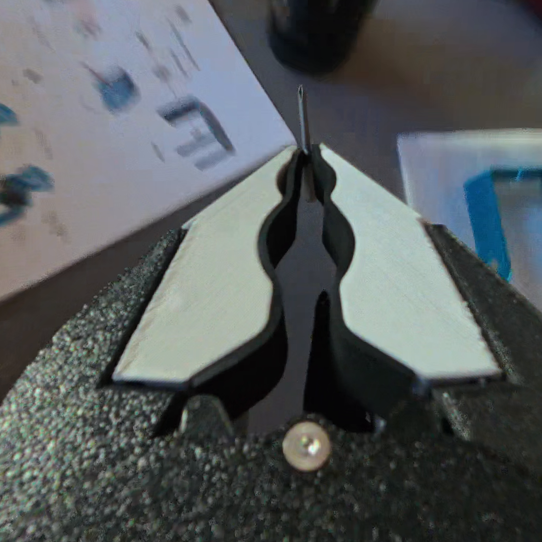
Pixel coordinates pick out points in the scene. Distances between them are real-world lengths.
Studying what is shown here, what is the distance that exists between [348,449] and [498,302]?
41 mm

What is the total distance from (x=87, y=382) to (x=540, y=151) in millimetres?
278

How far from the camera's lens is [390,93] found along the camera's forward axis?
0.757 ft

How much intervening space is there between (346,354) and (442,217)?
18.2cm

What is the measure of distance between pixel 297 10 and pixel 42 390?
0.634 feet

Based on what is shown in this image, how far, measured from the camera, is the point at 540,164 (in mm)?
233

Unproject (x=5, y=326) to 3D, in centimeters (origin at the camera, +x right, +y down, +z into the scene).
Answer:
(-12.0, 2.1, 20.8)

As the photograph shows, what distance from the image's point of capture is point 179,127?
21.9 centimetres

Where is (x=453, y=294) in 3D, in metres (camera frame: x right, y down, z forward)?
(0.036, 0.004, 0.077)

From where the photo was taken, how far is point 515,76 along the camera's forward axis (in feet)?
0.784

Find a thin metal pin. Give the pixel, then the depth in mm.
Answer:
[302, 115], 194 mm

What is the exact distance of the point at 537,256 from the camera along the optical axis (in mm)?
229

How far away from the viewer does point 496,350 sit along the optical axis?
2.66 inches

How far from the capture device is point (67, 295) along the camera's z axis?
21.1 cm

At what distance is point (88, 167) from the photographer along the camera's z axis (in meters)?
0.214

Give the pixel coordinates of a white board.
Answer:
(539, 310)

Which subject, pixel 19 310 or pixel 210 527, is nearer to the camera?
pixel 210 527
